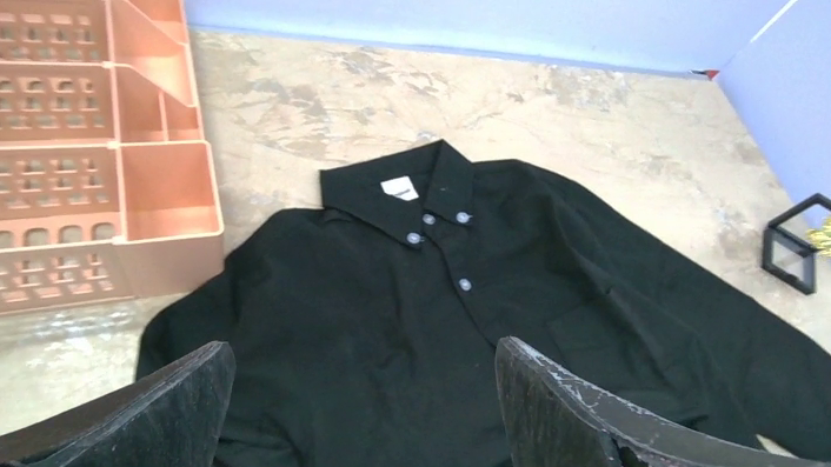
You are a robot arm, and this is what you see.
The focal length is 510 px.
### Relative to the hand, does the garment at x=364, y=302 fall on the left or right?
The garment at x=364, y=302? left.

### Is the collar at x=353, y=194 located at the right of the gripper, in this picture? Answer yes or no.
No.

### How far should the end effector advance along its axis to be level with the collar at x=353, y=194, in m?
Around 0.300 m forward.

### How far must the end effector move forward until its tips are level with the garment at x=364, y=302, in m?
Around 0.193 m to go.

